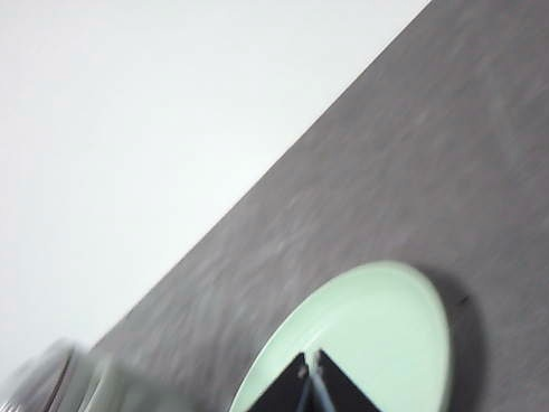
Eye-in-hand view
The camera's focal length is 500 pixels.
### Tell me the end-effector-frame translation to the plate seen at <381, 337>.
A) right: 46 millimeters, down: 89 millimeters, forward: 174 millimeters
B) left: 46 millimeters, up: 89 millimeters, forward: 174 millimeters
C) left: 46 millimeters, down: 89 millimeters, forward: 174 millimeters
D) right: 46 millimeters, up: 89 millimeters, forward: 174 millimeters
A

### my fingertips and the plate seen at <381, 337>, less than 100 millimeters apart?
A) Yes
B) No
B

